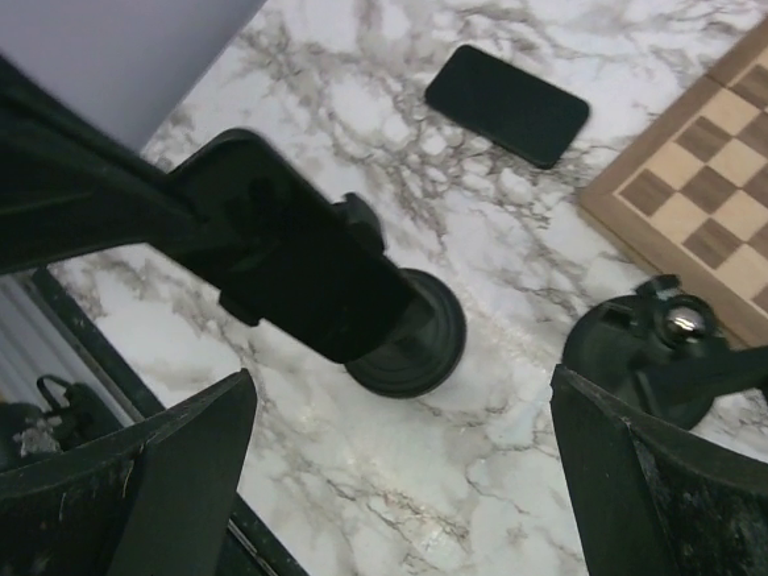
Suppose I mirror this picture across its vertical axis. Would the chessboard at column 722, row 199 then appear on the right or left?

left

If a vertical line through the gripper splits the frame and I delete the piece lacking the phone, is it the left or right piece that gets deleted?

left

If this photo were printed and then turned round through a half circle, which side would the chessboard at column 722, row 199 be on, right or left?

left

